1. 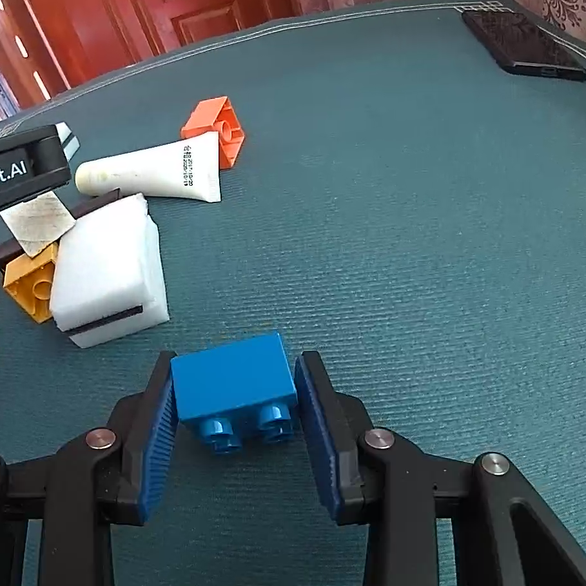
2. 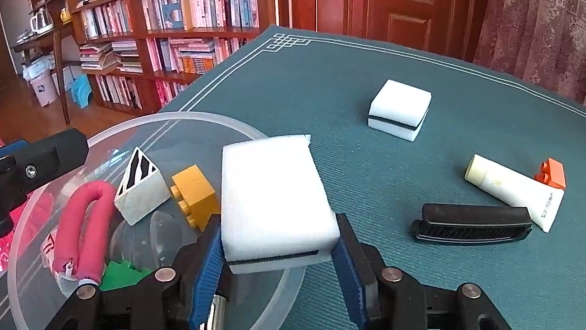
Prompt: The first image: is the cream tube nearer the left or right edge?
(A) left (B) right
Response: (A) left

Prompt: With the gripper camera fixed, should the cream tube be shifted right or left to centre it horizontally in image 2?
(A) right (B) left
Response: (B) left

